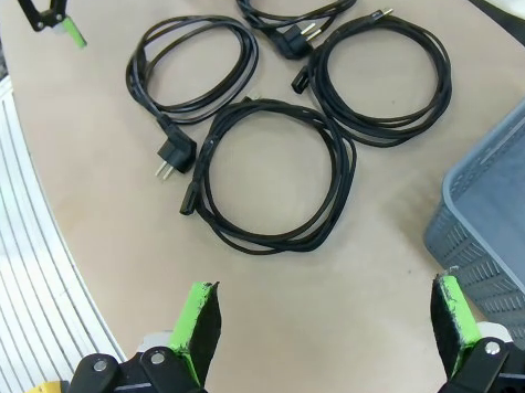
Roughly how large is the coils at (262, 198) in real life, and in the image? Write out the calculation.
True span ≈ 16.0 cm
Opposite edges: (241, 249), (302, 107)
Apparent span = √((302 − 241)² + (249 − 107)²) = 155 px
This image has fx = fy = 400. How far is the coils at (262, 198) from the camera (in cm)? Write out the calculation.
Distance from the camera = focal length × true span / apparent span = 400 × 16.0 / 155 = 41.3 cm
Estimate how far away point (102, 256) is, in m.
0.378
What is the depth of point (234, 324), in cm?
35.1
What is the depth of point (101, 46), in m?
0.491
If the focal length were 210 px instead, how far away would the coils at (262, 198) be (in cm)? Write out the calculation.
Distance from the camera = focal length × true span / apparent span = 210 × 16.0 / 155 = 21.7 cm
